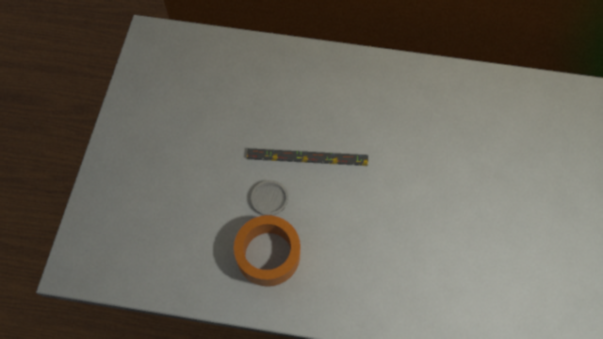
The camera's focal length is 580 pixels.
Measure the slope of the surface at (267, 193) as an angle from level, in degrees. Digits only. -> 0
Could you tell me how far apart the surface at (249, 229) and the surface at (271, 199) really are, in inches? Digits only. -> 3.5
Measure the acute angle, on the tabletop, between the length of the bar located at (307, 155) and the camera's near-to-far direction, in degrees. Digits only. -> 88
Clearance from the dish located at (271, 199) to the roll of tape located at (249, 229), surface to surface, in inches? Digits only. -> 0.5
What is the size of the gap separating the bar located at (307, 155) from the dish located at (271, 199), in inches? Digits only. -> 1.7
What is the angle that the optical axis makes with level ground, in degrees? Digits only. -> 65
